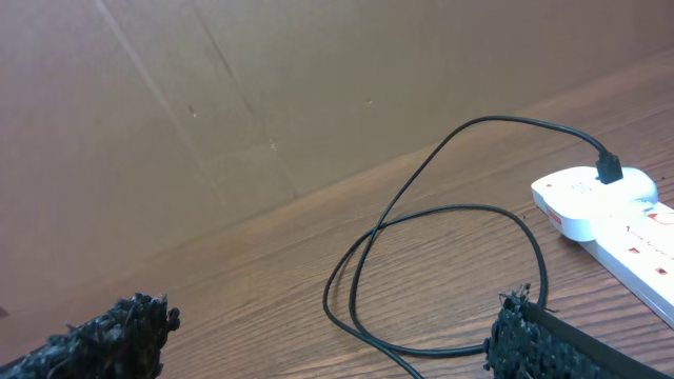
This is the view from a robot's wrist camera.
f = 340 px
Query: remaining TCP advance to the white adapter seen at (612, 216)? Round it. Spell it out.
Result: sixteen centimetres
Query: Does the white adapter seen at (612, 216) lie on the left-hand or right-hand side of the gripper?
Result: right
